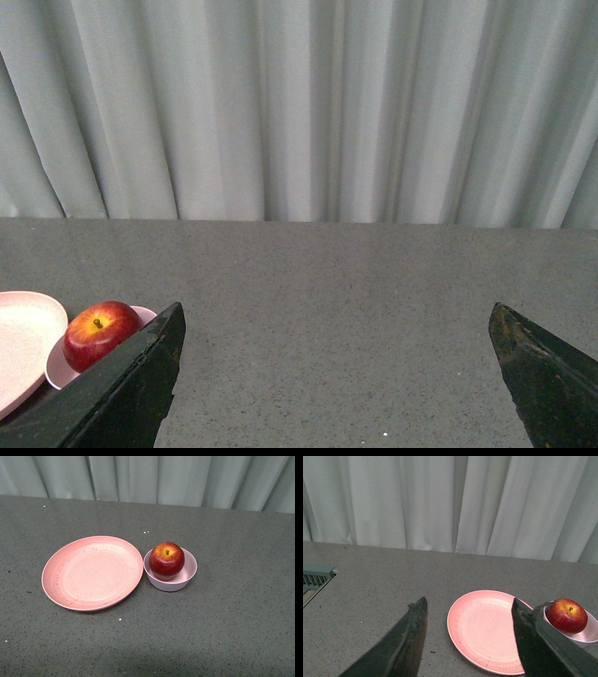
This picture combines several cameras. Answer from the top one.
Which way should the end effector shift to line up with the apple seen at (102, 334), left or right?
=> left
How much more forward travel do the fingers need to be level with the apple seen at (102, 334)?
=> 19.1 centimetres
